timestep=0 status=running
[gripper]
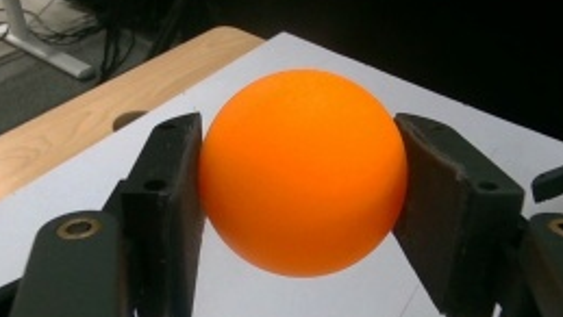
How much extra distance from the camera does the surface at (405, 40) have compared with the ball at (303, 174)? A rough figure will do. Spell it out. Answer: One hundred nineteen centimetres
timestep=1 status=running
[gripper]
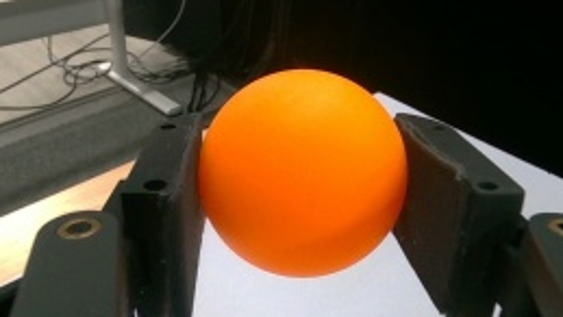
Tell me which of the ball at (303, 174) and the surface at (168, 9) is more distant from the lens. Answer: The surface at (168, 9)
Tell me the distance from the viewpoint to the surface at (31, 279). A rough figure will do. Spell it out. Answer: Six centimetres
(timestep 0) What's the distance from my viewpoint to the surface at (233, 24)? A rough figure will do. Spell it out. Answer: One hundred sixty-six centimetres
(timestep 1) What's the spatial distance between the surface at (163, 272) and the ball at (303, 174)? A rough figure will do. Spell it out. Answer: Three centimetres
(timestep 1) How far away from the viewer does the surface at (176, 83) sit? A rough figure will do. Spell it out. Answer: Two hundred eighteen centimetres
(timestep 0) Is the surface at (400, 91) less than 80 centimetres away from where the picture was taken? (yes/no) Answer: Yes
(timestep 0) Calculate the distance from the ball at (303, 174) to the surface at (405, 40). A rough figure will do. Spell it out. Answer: One hundred twenty-eight centimetres
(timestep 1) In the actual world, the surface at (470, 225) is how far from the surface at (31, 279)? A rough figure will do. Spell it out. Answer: Seven centimetres
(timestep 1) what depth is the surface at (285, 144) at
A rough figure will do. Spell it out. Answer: Nine centimetres
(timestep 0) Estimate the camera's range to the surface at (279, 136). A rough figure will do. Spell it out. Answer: Nine centimetres
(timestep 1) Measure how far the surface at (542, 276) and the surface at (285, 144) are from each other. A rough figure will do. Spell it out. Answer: Five centimetres
